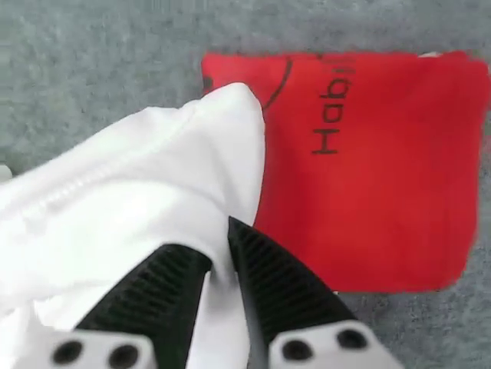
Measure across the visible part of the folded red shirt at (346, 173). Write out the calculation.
Actual size ≈ 15.1 cm
Endpoints: (346, 52), (347, 292)
Apparent size = √((347 − 346)² + (292 − 52)²) = 240 px
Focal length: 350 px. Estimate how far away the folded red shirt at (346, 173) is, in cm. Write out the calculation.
Distance from the camera = focal length × actual size ÷ apparent size = 350 × 15.1 ÷ 240 = 22.0 cm
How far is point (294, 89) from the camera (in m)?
0.212
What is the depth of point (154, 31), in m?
0.222
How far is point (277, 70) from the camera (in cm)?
20.9
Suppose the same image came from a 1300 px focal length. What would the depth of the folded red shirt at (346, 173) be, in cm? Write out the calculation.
Distance from the camera = focal length × actual size ÷ apparent size = 1300 × 15.1 ÷ 240 = 81.8 cm
